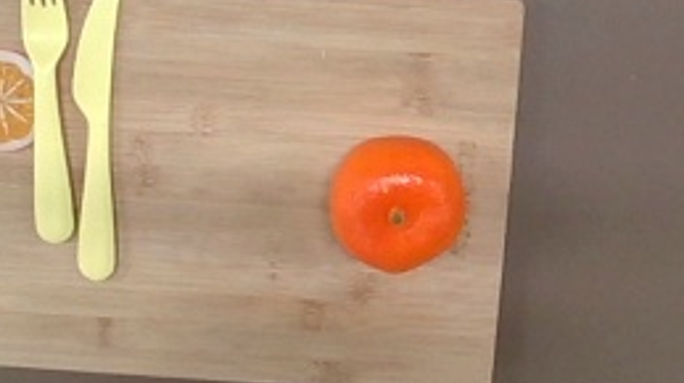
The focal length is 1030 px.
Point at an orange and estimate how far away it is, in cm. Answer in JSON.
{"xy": [400, 194], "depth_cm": 53.5}
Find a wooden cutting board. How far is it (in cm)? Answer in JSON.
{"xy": [246, 77], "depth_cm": 58.3}
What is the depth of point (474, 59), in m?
0.583
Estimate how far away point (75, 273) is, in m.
0.596
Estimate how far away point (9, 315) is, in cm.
59.8
